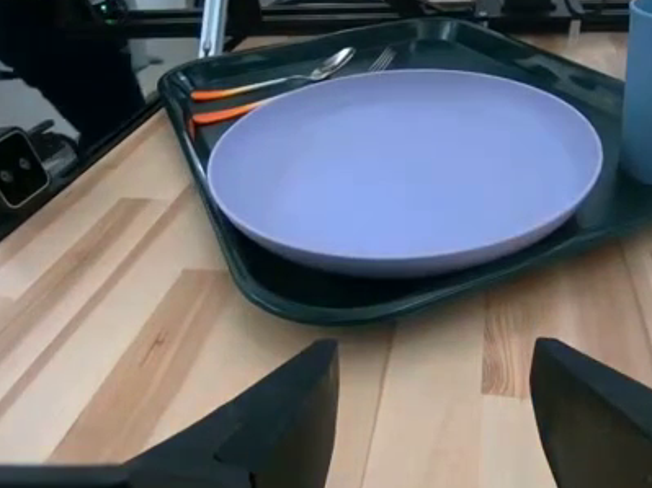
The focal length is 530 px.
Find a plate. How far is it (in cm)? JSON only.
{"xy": [399, 173], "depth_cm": 37.9}
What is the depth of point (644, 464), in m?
0.065
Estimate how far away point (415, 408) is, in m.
0.232
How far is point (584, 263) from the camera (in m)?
0.302
